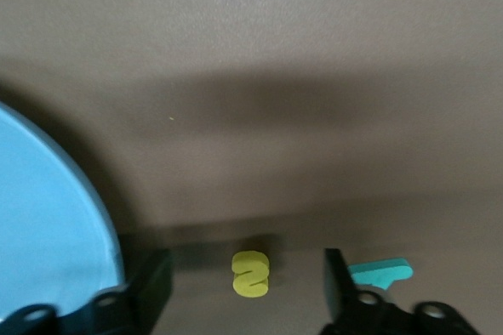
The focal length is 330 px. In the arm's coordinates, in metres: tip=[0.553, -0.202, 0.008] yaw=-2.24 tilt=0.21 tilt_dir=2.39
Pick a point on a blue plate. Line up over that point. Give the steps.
Blue plate: at (56, 248)
Going straight down, the gripper lands at: (249, 244)
Offset right in the image ≈ -0.101 m
Offset up in the image ≈ 0.003 m
Image right, in the arm's axes = (cos(yaw), sin(yaw)) = (cos(-2.24), sin(-2.24)) = (-0.620, -0.784)
Image up, in the arm's axes = (-sin(yaw), cos(yaw)) = (0.784, -0.620)
Move = offset right · image right + offset up · image up = -0.101 · (-0.620, -0.784) + 0.003 · (0.784, -0.620) = (0.065, 0.077) m
Target = tip + move = (0.553, -0.202) + (0.065, 0.077) = (0.618, -0.125) m
Length of the move = √(0.065² + 0.077²) = 0.101 m
Lined up before the move (within 0.02 m)? 0.101 ≥ 0.02, so no
